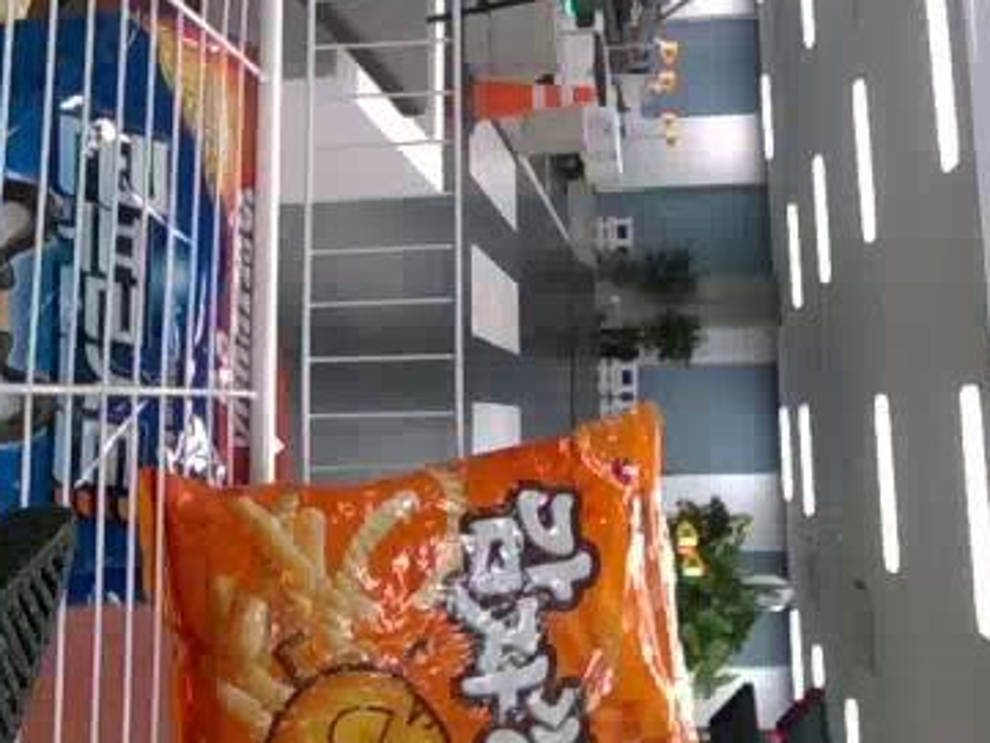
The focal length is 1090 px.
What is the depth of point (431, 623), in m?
0.432
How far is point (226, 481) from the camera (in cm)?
50.7
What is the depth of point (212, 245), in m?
0.513
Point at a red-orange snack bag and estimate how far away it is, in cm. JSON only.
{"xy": [415, 642], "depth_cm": 42.8}
